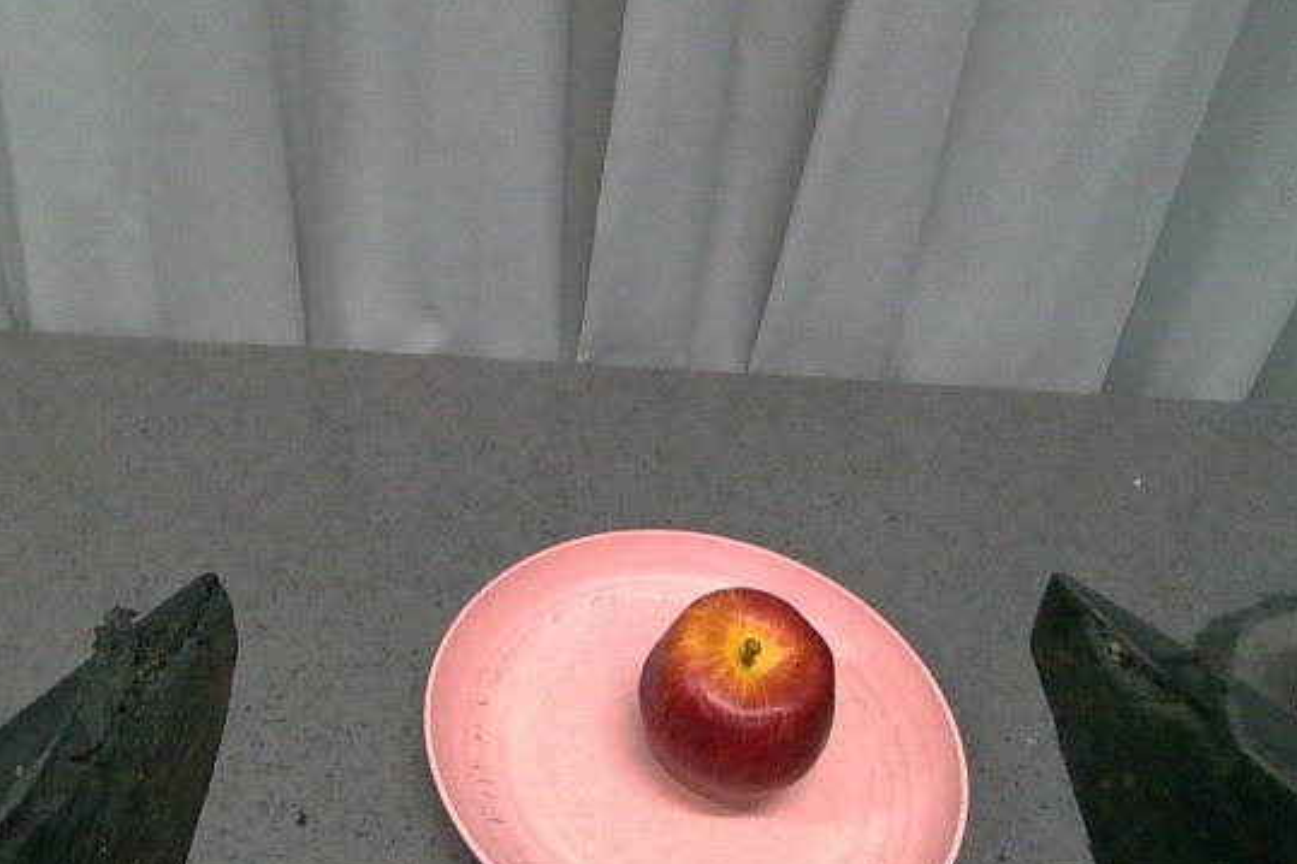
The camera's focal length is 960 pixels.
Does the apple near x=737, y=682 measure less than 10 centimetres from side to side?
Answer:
Yep.
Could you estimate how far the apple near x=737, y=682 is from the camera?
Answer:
It's about 36.6 centimetres away.
